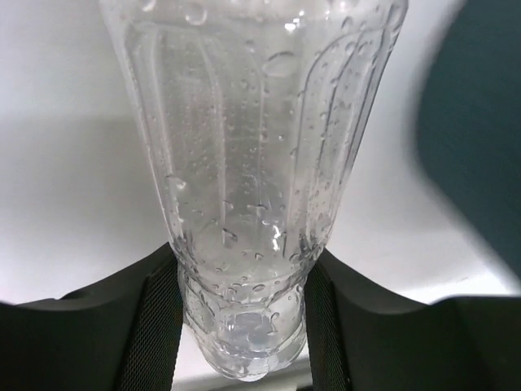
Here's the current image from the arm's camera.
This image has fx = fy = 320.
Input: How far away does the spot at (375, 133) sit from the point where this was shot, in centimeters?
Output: 14.4 cm or so.
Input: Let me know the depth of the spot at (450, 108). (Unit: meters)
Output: I'd estimate 0.125 m.
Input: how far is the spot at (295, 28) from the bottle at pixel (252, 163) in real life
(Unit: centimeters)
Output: About 3.0 cm apart.
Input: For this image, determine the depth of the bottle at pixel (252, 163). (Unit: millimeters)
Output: About 75 mm from the camera.
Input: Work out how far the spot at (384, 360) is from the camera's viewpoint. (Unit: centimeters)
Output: Depth: 5.5 cm.
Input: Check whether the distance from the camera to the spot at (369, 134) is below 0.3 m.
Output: Yes
